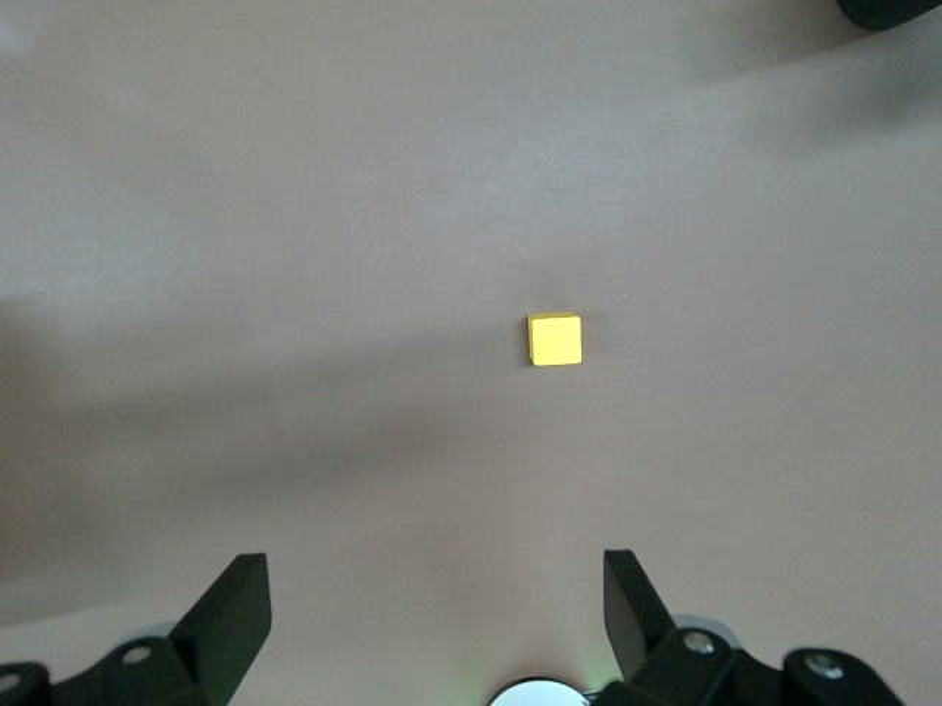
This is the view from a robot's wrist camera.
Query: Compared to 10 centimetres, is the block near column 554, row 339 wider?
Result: no
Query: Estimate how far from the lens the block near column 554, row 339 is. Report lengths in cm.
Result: roughly 58.9 centimetres
